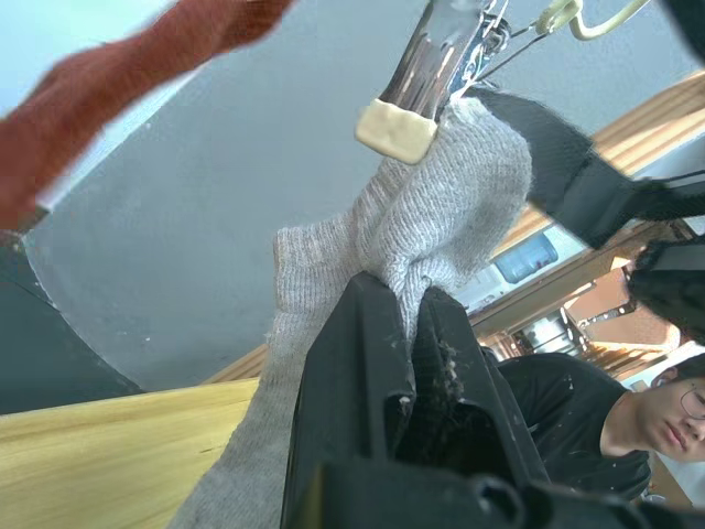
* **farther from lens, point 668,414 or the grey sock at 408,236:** point 668,414
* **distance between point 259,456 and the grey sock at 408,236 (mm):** 59
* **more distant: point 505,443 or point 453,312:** point 453,312
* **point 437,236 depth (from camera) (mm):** 87
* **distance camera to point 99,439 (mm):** 287
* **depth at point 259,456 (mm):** 96
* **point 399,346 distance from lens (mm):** 68
